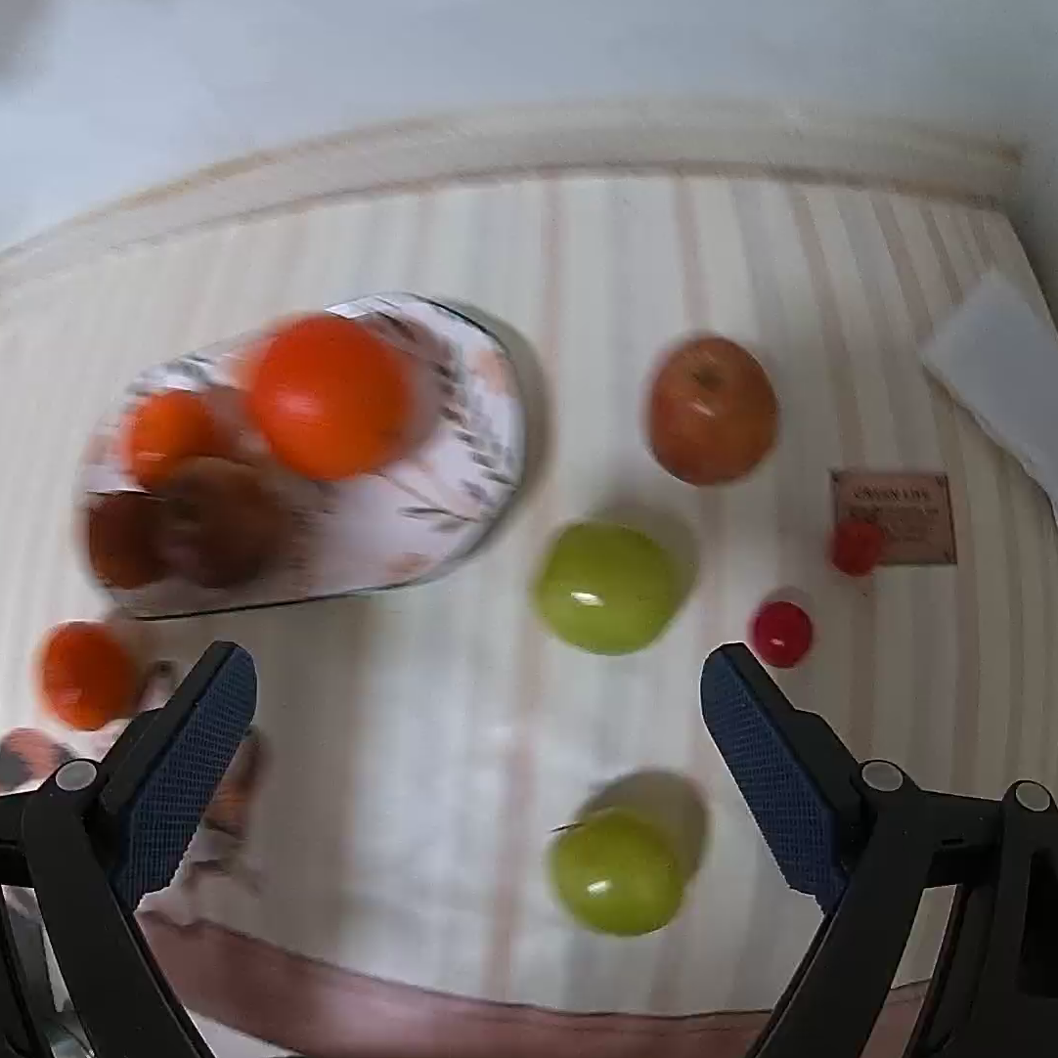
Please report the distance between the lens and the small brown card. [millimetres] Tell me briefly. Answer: The small brown card is at a depth of 249 mm.
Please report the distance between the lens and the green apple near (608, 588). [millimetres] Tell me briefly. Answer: The green apple near (608, 588) is at a depth of 229 mm.
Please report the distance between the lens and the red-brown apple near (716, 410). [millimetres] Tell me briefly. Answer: The red-brown apple near (716, 410) is at a depth of 229 mm.
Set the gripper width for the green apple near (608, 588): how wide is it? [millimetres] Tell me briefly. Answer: The real-world width of the green apple near (608, 588) is close to 59 mm.
